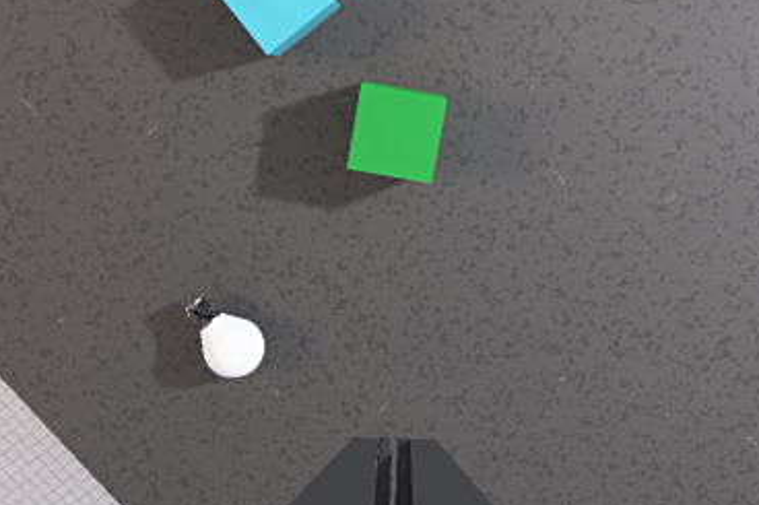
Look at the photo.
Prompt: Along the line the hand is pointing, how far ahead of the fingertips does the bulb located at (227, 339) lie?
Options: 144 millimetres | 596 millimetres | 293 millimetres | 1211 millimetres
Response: 293 millimetres

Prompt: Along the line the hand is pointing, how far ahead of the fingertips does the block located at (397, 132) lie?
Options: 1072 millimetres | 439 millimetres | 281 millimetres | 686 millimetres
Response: 281 millimetres

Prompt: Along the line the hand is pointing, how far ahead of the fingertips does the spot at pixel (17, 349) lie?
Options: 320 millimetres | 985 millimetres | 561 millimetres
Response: 320 millimetres

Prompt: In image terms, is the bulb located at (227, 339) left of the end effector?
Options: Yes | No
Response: Yes

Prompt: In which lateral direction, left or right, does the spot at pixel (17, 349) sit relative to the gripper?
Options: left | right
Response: left

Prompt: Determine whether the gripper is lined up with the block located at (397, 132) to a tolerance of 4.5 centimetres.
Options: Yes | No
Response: Yes

